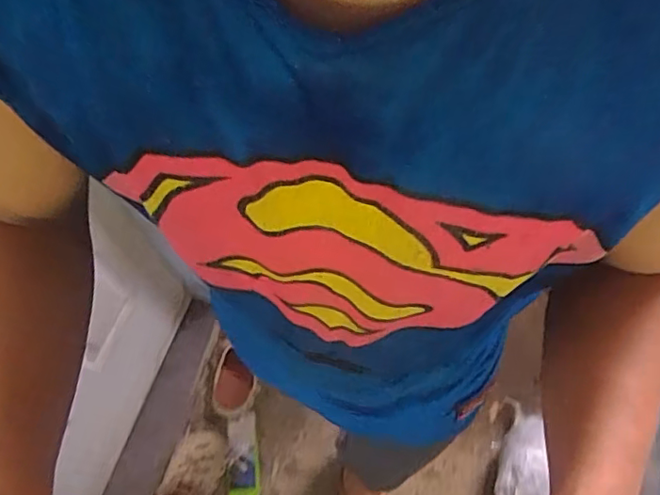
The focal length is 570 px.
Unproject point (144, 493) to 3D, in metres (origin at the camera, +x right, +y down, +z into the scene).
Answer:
(-0.423, 0.561, 1.291)

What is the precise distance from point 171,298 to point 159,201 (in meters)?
1.185

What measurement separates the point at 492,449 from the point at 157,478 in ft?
2.557

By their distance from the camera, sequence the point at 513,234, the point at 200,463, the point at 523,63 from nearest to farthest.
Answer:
the point at 523,63 → the point at 513,234 → the point at 200,463

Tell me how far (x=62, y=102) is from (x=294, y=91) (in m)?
0.119

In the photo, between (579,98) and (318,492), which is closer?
(579,98)

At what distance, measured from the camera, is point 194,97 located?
257 mm

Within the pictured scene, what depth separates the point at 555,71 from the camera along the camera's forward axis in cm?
22.4

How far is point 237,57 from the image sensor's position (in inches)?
9.35

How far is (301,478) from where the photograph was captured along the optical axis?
1336 mm

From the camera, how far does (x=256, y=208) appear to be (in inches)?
12.56

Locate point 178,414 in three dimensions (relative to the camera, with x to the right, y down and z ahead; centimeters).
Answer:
(-37.2, 41.1, 139.4)

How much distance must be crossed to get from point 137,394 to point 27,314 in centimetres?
104.0

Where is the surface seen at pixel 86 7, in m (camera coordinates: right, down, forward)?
(-0.101, -0.100, 0.237)

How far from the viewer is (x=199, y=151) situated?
0.286 metres

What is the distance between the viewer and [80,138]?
30.0 centimetres

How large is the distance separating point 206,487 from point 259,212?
1.189 metres

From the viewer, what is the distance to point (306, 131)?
0.264m

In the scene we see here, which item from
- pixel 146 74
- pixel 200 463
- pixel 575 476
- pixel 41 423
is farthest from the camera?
pixel 200 463

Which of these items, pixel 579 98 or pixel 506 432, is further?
pixel 506 432

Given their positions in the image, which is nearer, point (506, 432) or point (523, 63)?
point (523, 63)

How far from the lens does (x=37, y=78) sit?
270 mm

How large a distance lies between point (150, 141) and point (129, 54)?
48 mm
